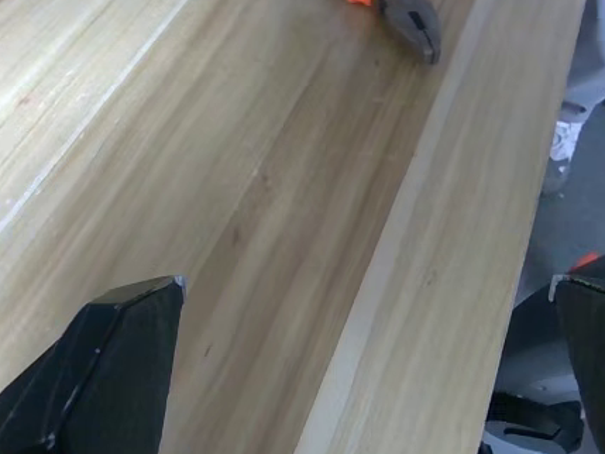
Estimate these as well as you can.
(1) I'm trying to figure out how much farther back the surface at (21, 112) is than the surface at (158, 384). Any idea?
Solution: 0.156m.
(2) What depth would a depth sensor at the camera report for the surface at (268, 222)?
Solution: 0.217m.
(3) how far away is the surface at (21, 112) from the surface at (268, 222)
Solution: 0.121m.
(4) By what amount is the surface at (7, 52) deeper than the surface at (521, 215)?
Solution: 0.047m.
(5) Let me know the depth of the surface at (526, 152).
Solution: 0.233m.
(6) the depth at the surface at (343, 155)?
Solution: 0.233m.
(7) Kindly provide the distance between the surface at (343, 155) and the surface at (521, 215).
Solution: 0.075m.
